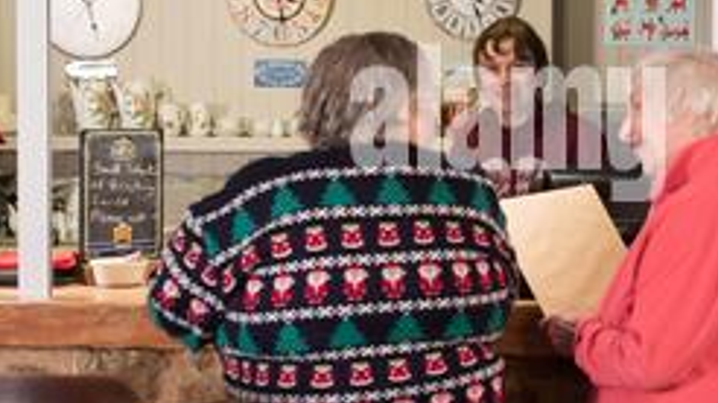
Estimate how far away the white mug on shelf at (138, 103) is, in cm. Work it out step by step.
Opposite edges: (136, 79), (136, 128)
Physical size ≈ 22.4 cm
Apparent size = 128 − 79 = 49 px
Focal length ≈ 1640 px
Distance from the camera = focal length × physical size ÷ apparent size = 1640 × 22.4 ÷ 49 = 749.7 cm
